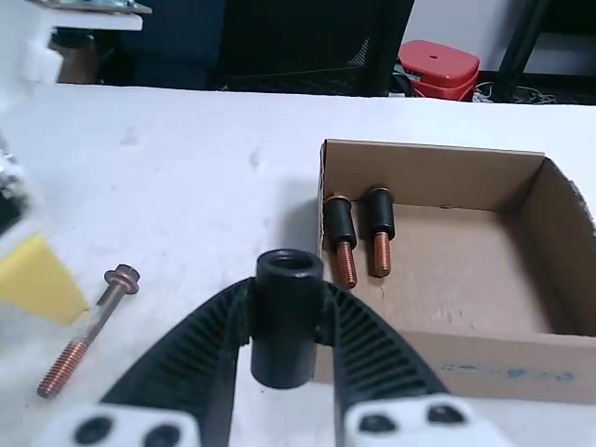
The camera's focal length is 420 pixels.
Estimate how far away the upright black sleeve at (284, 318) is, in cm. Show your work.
Actual size: about 1.9 cm
Endpoints: (254, 317), (319, 320)
Apparent size = sqrt((319 - 254)^2 + (320 - 317)^2) = 65 px
Distance = focal length * actual size / apparent size = 420 * 1.9 / 65 = 12.3 cm
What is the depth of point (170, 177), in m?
0.34
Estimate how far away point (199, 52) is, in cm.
54.6
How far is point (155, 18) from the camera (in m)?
0.52
